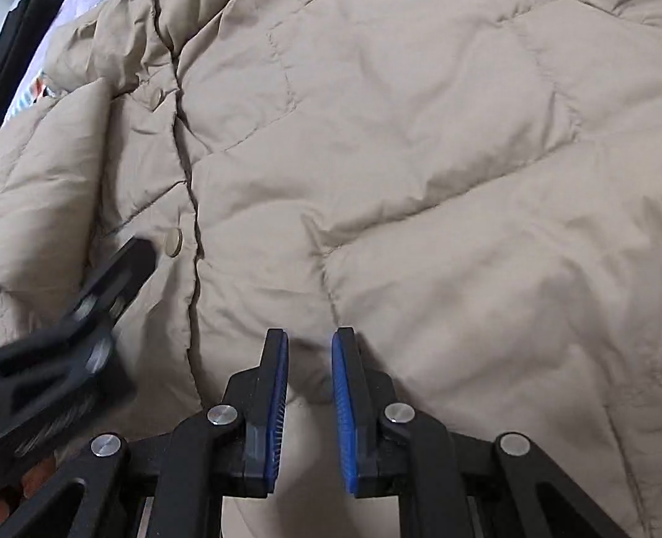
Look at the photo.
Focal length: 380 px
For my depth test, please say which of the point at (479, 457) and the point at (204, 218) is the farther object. point at (204, 218)
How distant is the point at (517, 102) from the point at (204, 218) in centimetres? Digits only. 11.2
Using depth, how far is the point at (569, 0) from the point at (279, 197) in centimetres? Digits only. 12.8
